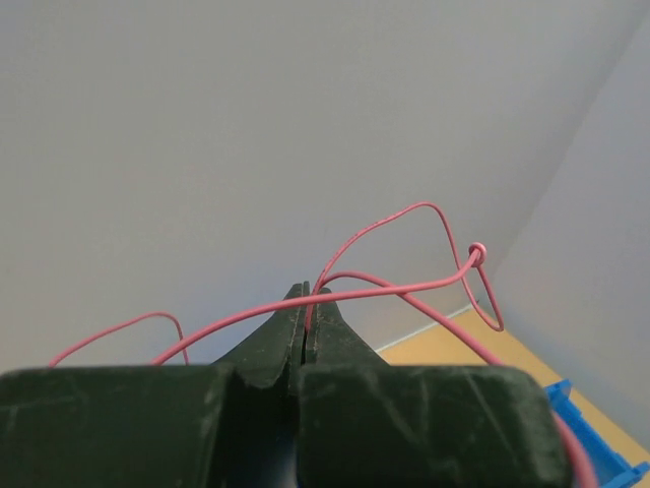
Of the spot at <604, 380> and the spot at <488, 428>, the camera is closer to the spot at <488, 428>.
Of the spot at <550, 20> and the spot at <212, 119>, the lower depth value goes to the spot at <212, 119>.
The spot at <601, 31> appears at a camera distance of 22 inches.
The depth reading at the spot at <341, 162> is 17 inches.
